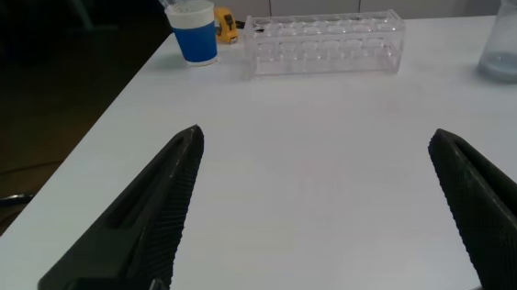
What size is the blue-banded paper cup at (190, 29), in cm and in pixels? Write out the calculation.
True span: about 10.6 cm
Edge pixels: (189, 1), (193, 65)
Span in the image = sqrt((193 - 189)^2 + (65 - 1)^2) = 64 px
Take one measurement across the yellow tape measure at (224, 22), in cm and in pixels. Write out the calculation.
True span: about 6.9 cm
Edge pixels: (223, 6), (227, 42)
Span in the image = sqrt((227 - 223)^2 + (42 - 6)^2) = 36 px
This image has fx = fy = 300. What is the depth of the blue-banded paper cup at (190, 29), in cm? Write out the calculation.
Depth = focal length * true span / span in the image = 300 * 10.6 / 64 = 49.7 cm
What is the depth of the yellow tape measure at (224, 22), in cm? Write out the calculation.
Depth = focal length * true span / span in the image = 300 * 6.9 / 36 = 57.5 cm
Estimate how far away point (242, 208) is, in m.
0.28
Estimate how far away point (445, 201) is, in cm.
27.0
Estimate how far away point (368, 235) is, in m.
0.25
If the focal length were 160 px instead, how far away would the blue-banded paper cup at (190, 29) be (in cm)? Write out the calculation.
Depth = focal length * true span / span in the image = 160 * 10.6 / 64 = 26.5 cm
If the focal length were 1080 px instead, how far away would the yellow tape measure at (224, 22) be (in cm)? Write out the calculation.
Depth = focal length * true span / span in the image = 1080 * 6.9 / 36 = 207.0 cm
